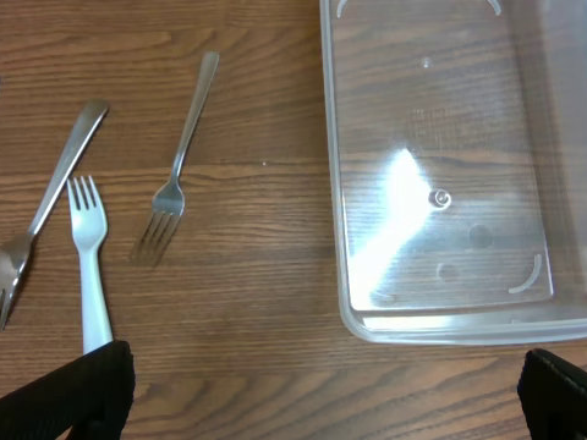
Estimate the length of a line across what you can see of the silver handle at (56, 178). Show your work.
Physical span ≈ 10.7 cm
Endpoints: (32, 221), (100, 100)
Span in the image = √((100 - 32)² + (221 - 100)²) = 139 px
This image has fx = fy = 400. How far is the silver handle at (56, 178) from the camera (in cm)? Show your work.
Distance from the camera = focal length · physical span / span in the image = 400 · 10.7 / 139 = 30.8 cm
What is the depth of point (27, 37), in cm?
32.8
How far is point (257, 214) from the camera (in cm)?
30.5
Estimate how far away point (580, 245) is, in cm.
31.0
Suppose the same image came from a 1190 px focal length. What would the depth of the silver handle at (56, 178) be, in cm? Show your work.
Distance from the camera = focal length · physical span / span in the image = 1190 · 10.7 / 139 = 91.6 cm
